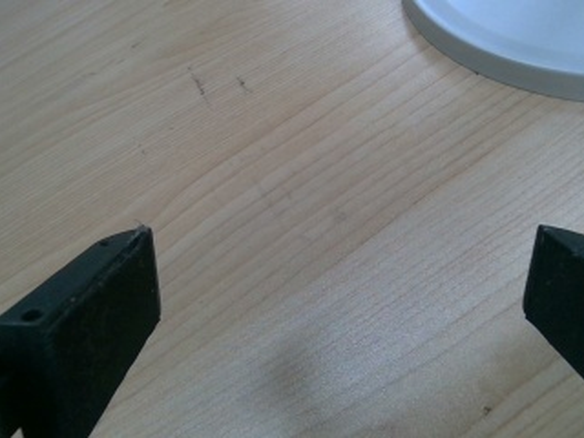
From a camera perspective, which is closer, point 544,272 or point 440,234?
point 544,272

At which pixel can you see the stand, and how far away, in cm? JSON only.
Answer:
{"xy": [552, 55], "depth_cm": 15.1}

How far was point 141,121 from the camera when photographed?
21.6cm

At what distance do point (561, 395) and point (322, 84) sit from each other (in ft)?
0.51

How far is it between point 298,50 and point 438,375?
0.557 ft

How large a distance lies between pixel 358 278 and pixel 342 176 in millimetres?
45

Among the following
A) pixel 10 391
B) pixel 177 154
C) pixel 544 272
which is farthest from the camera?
pixel 177 154

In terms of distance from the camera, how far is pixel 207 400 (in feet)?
0.44

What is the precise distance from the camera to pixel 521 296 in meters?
0.12

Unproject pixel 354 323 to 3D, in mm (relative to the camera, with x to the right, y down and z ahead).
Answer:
(21, 35, 133)

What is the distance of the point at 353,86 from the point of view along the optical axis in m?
0.19

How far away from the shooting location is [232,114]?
19.9 centimetres

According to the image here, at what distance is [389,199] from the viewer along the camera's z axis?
0.497 feet

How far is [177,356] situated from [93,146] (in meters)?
0.13

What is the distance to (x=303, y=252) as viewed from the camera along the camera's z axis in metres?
0.15

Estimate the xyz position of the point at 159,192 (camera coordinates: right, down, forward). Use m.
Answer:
(-0.062, -0.013, 0.187)

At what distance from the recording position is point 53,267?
18.2 cm

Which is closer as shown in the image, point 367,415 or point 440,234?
point 367,415
